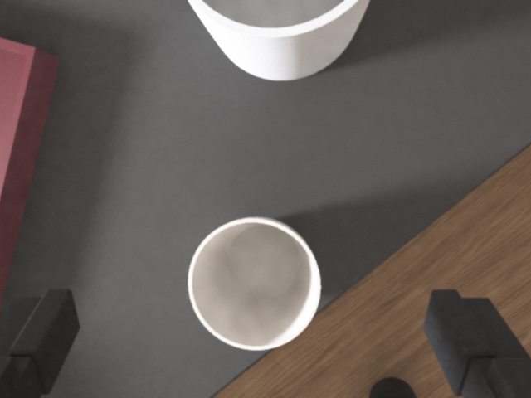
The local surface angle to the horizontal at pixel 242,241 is 0°.
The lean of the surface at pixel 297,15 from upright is 90°.
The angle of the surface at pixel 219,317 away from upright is 5°.
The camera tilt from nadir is 6°.
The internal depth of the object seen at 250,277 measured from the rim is 2 in.
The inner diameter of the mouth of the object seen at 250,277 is 2 in.
